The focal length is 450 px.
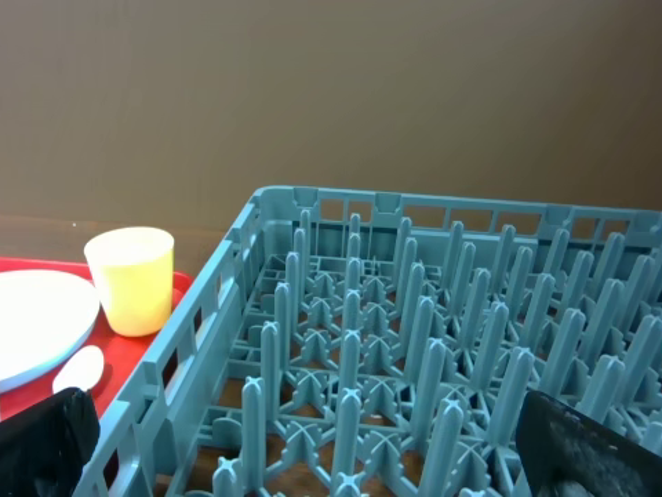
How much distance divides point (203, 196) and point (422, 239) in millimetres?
310

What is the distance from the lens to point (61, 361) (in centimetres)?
35.2

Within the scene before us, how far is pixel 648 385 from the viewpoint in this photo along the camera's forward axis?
361 millimetres

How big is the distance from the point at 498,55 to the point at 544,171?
0.16 meters

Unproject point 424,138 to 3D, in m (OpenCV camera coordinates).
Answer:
(0.117, -0.139, 0.573)

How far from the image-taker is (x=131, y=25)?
21.20 inches

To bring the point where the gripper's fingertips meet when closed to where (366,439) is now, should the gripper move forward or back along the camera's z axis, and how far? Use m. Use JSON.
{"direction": "forward", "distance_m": 0.194}

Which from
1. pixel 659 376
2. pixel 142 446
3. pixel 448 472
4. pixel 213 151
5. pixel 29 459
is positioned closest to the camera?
pixel 29 459

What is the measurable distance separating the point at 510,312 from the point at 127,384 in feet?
1.17

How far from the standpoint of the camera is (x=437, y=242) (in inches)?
20.51

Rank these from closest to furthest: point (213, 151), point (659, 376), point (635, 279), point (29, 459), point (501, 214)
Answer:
point (29, 459), point (659, 376), point (635, 279), point (501, 214), point (213, 151)

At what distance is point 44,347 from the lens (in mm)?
370

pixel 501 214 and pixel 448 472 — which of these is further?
pixel 501 214

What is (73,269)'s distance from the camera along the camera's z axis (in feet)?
1.59

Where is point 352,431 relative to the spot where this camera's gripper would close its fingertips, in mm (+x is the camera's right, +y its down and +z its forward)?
(18, 71, 164)

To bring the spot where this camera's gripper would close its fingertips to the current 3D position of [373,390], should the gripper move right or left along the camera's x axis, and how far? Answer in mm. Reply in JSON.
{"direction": "right", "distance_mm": 36}

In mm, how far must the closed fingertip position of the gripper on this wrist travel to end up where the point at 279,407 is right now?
247

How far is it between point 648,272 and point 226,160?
496mm

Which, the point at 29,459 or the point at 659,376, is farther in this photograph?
the point at 659,376

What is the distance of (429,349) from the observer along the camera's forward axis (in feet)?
0.95

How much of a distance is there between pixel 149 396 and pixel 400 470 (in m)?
0.16

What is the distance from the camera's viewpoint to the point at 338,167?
0.59 m

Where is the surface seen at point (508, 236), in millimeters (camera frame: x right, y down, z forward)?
(183, -12, 477)

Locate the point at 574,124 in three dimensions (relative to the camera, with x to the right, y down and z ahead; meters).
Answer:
(0.294, -0.150, 0.557)

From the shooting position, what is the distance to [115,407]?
200mm

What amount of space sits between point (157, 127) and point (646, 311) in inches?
23.57

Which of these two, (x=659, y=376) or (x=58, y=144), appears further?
(x=58, y=144)
